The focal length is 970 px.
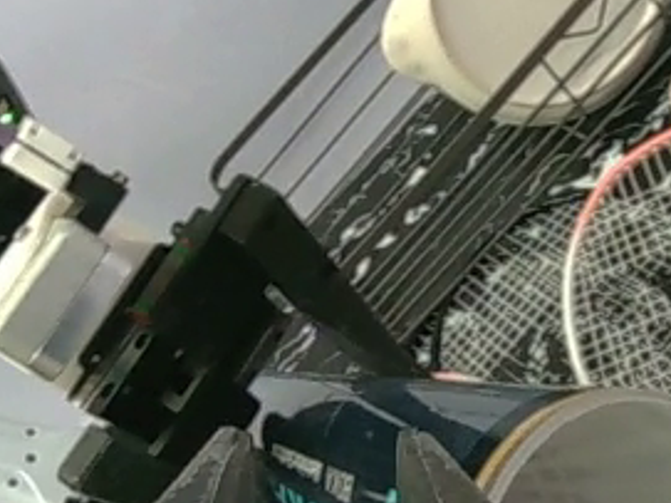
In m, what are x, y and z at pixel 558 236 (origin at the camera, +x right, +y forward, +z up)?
(0.149, 0.651, 0.009)

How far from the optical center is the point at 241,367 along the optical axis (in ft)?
1.217

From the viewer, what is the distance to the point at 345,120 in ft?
2.869

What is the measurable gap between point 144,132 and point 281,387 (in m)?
0.511

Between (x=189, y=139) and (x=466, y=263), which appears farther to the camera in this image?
(x=189, y=139)

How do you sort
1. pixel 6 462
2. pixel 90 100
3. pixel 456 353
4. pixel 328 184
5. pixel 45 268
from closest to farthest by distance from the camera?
pixel 45 268
pixel 6 462
pixel 456 353
pixel 90 100
pixel 328 184

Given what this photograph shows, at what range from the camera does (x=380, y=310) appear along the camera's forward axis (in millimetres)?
744

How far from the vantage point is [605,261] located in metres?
0.599

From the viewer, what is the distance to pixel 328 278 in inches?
13.69

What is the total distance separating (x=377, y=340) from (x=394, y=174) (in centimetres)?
49.1

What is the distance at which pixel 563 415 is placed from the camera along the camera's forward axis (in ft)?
0.594

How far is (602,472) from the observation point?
0.673 ft

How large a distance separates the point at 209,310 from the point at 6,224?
0.257 ft

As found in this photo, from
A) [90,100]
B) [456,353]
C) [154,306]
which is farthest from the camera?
[90,100]

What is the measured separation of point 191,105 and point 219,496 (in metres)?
0.758

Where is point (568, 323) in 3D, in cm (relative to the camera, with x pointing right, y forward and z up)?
(13.8, 57.2, -4.3)

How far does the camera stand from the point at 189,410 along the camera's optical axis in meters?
0.353

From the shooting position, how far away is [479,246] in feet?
2.300

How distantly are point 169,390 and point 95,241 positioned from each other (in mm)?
98

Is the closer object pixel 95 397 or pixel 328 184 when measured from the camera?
pixel 95 397

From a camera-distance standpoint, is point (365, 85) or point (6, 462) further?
point (365, 85)

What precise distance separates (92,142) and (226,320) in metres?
0.528

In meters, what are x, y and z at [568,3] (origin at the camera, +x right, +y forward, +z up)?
(0.153, 0.646, 0.161)
